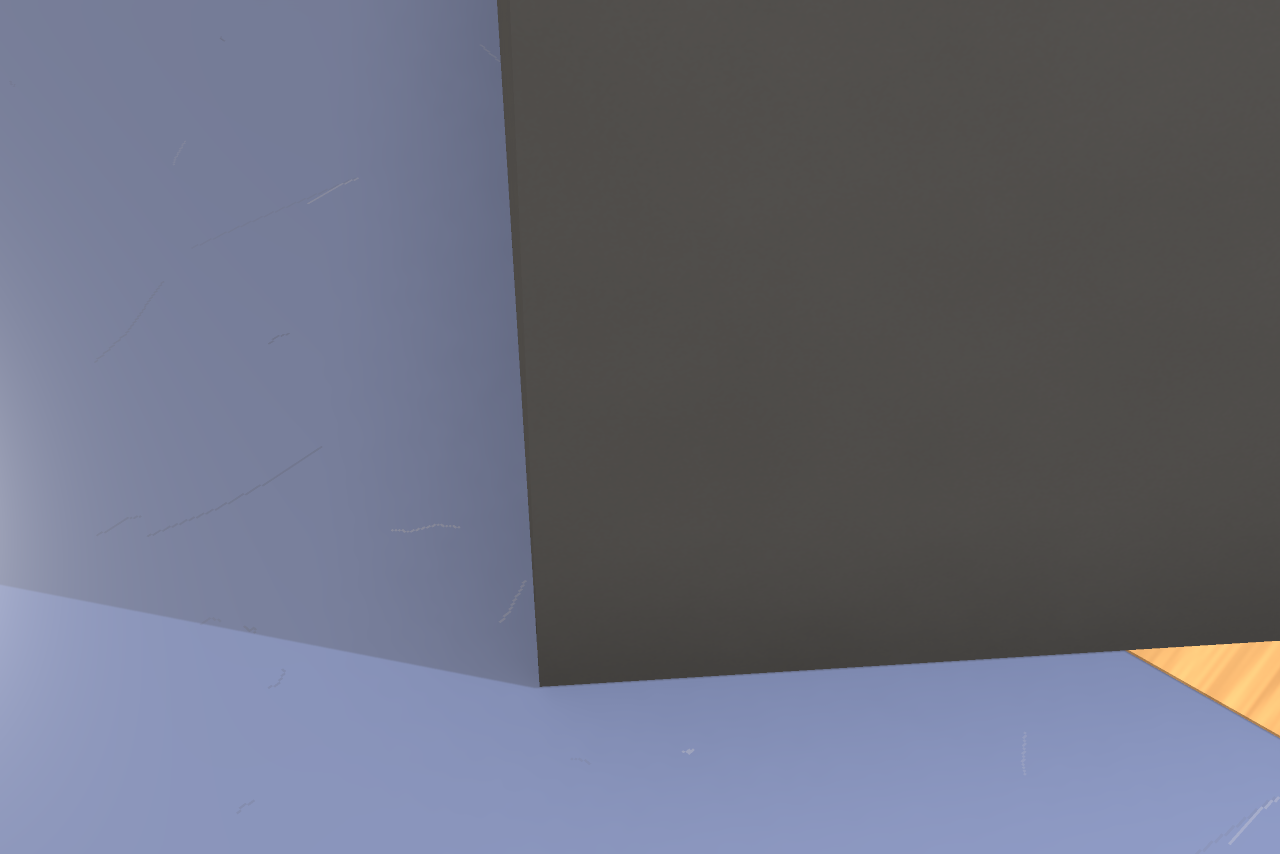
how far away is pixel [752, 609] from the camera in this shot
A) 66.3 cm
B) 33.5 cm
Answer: B) 33.5 cm
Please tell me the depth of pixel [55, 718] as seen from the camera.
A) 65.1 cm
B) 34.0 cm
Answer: B) 34.0 cm
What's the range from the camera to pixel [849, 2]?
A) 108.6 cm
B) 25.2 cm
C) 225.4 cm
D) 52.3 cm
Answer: B) 25.2 cm
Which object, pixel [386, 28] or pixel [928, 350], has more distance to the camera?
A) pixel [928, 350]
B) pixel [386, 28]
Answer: B) pixel [386, 28]
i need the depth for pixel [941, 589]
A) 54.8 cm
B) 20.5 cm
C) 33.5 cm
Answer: C) 33.5 cm
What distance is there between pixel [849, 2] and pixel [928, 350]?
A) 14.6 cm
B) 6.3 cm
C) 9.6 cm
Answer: B) 6.3 cm
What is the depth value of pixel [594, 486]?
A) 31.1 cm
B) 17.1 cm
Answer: A) 31.1 cm
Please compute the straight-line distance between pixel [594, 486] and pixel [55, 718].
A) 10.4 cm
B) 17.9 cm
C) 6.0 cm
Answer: A) 10.4 cm
